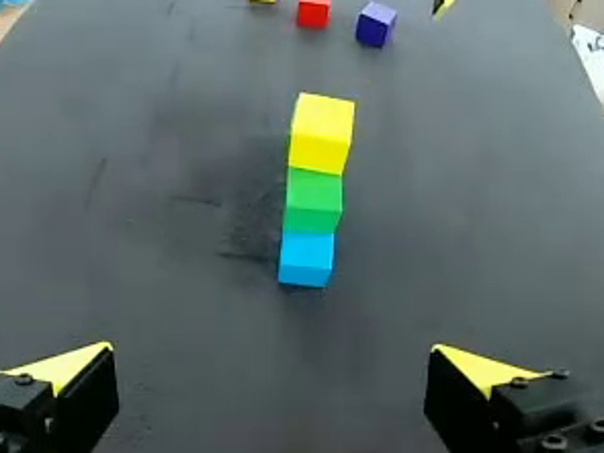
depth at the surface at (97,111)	12.5in.
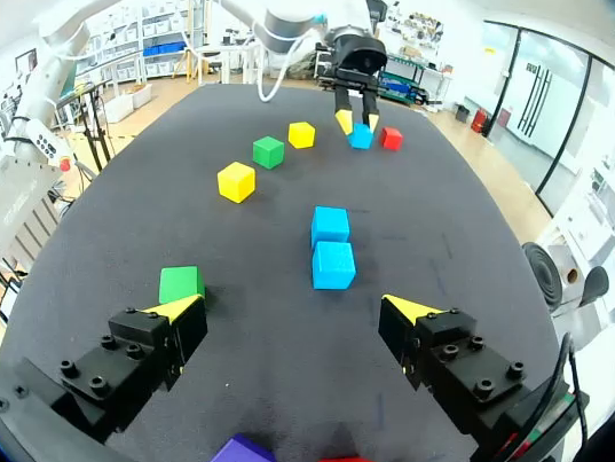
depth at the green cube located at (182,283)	6.1in.
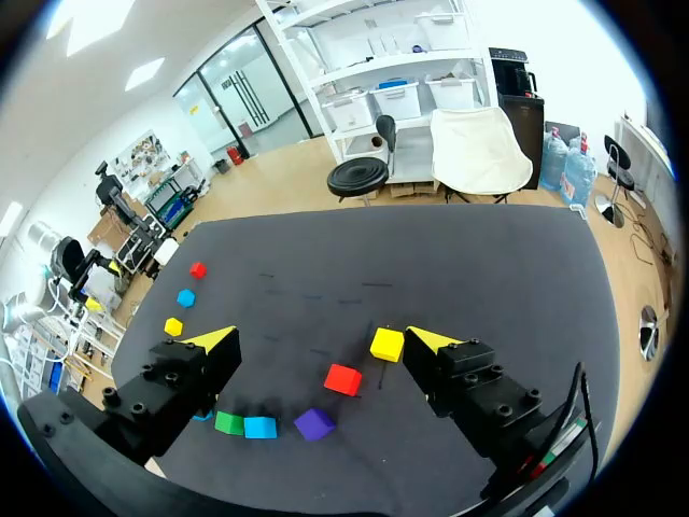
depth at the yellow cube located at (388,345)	9.0in.
